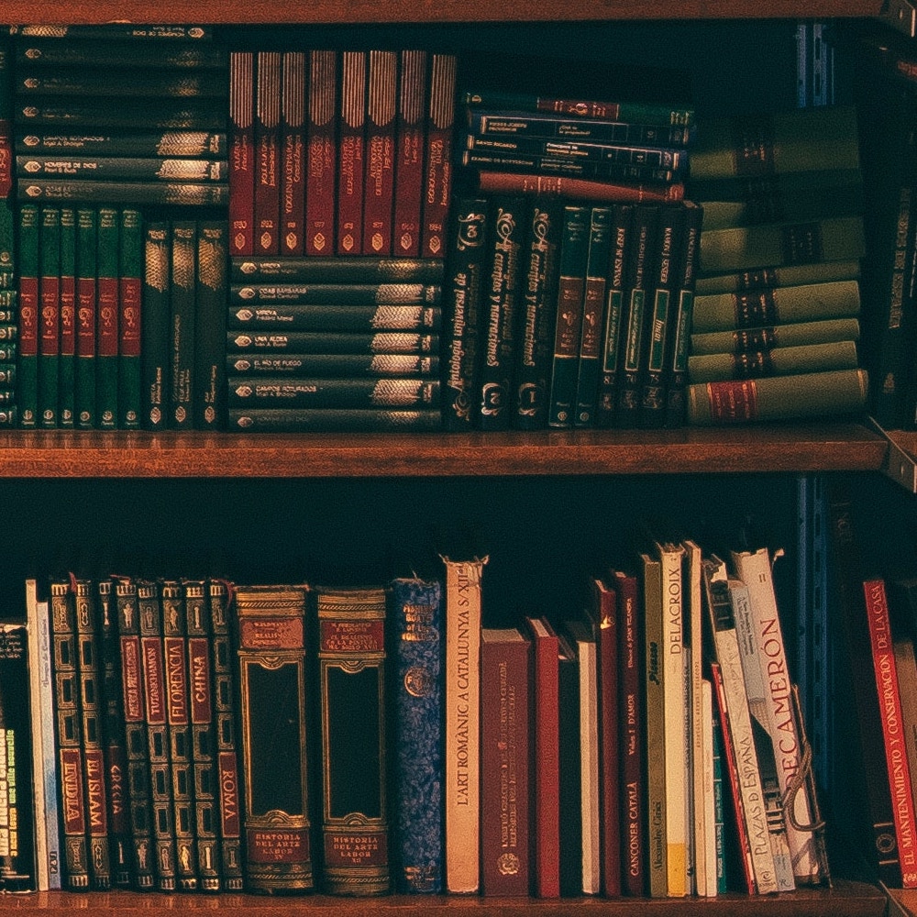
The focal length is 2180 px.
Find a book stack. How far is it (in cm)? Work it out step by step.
Position in the image: (778, 269)
Edge pixels: (770, 417), (784, 112)
Apparent size = sqrt((784 - 770)^2 + (417 - 112)^2) = 305 px
Real size ≈ 27.6 cm
Depth = focal length * real size / apparent size = 2180 * 27.6 / 305 = 197.3 cm
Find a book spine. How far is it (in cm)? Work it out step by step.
Position in the image: (462, 723)
Edge pixels: (462, 560), (462, 890)
Apparent size = 890 - 560 = 330 px
Real size ≈ 29.6 cm
Depth = focal length * real size / apparent size = 2180 * 29.6 / 330 = 195.5 cm
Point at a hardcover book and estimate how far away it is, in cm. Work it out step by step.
Position in the image: (416, 731)
Edge pixels: (414, 577), (419, 890)
Apparent size = sqrt((419 - 414)^2 + (890 - 577)^2) = 313 px
Real size ≈ 28.1 cm
Depth = focal length * real size / apparent size = 2180 * 28.1 / 313 = 195.7 cm
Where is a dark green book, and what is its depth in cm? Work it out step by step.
Position in the image: (568, 314)
Edge pixels: (558, 426), (577, 206)
Apparent size = sqrt((577 - 558)^2 + (426 - 206)^2) = 221 px
Real size ≈ 19.7 cm
Depth = focal length * real size / apparent size = 2180 * 19.7 / 221 = 194.3 cm
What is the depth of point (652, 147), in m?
1.921
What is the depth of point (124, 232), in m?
1.937
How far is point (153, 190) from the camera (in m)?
1.924
